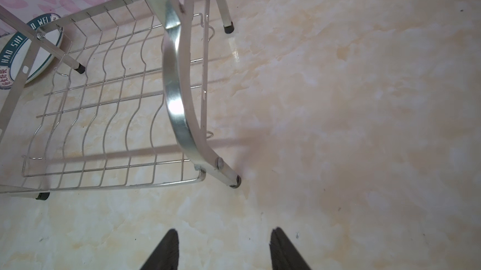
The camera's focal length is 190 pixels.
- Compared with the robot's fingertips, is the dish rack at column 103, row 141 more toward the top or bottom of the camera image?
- Top
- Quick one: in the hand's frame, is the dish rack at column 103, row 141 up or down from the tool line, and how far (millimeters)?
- Down: 57 mm
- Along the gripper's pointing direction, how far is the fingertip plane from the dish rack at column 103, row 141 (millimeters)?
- 202 mm
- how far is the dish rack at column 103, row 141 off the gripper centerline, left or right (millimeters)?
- Left: 189 mm
